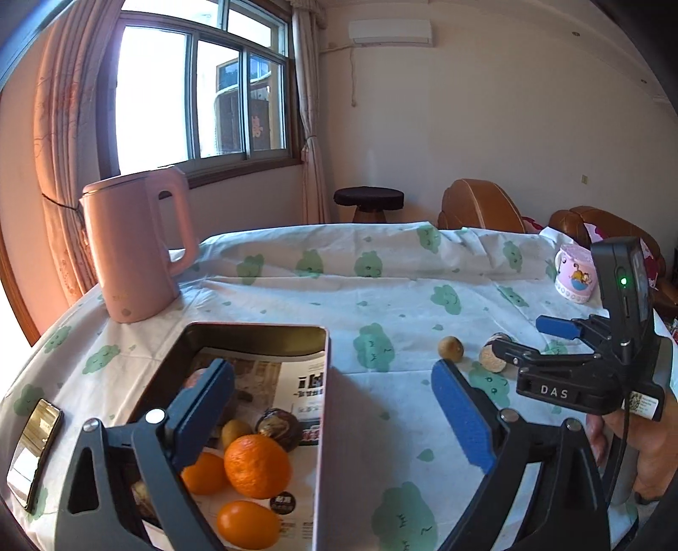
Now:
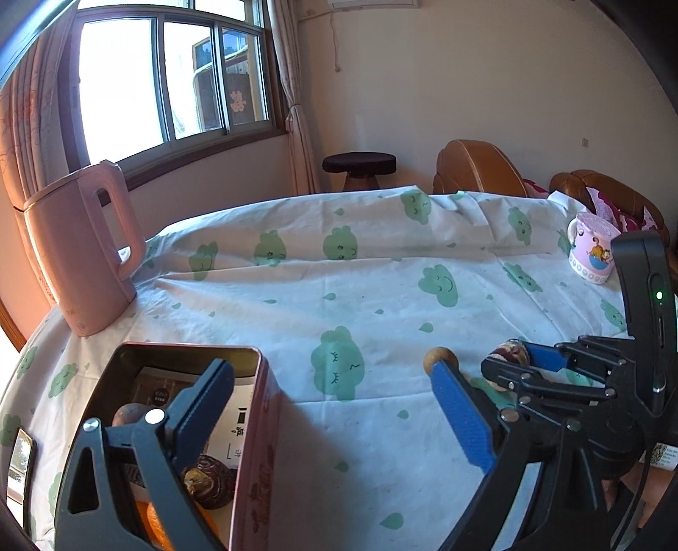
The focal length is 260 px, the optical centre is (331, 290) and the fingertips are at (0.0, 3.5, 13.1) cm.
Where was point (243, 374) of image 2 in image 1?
[301, 352]
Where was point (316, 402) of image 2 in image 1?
[361, 373]
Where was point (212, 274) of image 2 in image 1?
[259, 280]
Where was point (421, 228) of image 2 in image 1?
[433, 256]
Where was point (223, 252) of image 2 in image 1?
[269, 263]
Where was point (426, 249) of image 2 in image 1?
[436, 273]
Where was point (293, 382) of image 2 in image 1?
[341, 359]
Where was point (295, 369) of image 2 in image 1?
[341, 351]
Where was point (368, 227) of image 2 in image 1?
[391, 253]
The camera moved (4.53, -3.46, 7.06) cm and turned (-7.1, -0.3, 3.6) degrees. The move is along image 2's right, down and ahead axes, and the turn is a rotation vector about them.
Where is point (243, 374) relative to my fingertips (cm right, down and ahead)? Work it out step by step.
Match in image 1: (301, 352)
Lens distortion: too large to triangulate
Depth ≈ 19.2 cm
Right of the camera ≈ -7.1 cm
Down from the camera ≈ 6.8 cm
Offset = (right, down, depth) − fingertips = (-7.1, 6.8, 19.2) − (0.0, 3.5, 13.1) = (-7.1, 3.3, 6.1) cm
Is that point where the fingertips would close? no
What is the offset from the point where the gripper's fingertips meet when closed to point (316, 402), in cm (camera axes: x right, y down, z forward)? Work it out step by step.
Match in image 1: (361, 373)
Lens distortion: small
Corrected for the turn = (361, 373) rotated by (7.1, 0.3, -3.6) degrees = (365, 337)
Parallax in y = 337 − 402 = -65 px
Pixels from centre = 337 − 290 = 47 px
Depth = (focal length × move down − pixels from centre × move ahead) / parallax = (260 × (-3.46) − 47 × 7.06) / (-65) = (-899.6 − 331.82) / (-65) = -1231.42 / (-65) = 18.9 cm
Right of the camera ≈ -1.2 cm
Down from the camera ≈ 8.8 cm
Offset = (right, down, depth) − fingertips = (-1.2, 8.8, 18.9) − (0.0, 3.5, 13.1) = (-1.2, 5.3, 5.8) cm
Is that point where the fingertips would close? no
